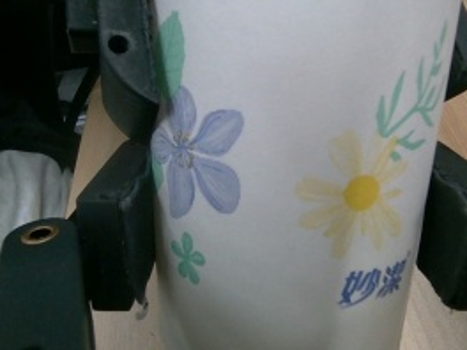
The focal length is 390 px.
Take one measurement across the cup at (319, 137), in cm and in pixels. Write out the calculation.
Real size ≈ 5.0 cm
Endpoints: (153, 137), (436, 137)
Size in the image = 436 - 153 = 283 px
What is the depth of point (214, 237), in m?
0.064
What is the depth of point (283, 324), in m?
0.066
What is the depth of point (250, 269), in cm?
6.4
